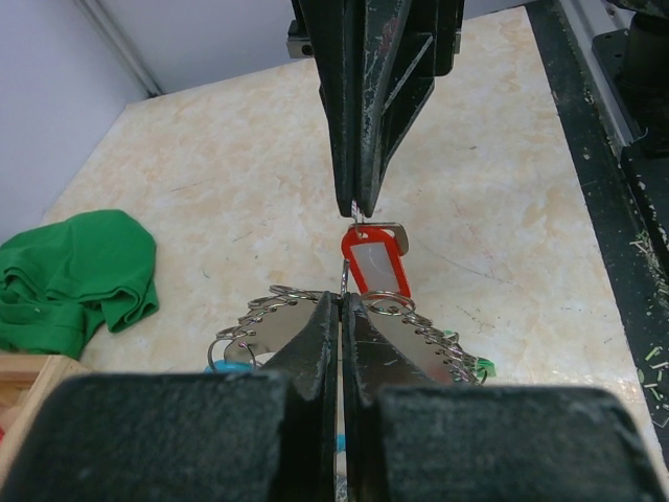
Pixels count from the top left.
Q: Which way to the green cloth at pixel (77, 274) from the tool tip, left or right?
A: Left.
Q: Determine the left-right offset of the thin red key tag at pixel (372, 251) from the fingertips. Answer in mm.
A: 11 mm right.
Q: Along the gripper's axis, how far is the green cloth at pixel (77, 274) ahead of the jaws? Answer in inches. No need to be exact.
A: 7 in.
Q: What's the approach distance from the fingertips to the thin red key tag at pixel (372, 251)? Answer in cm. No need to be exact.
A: 2 cm.
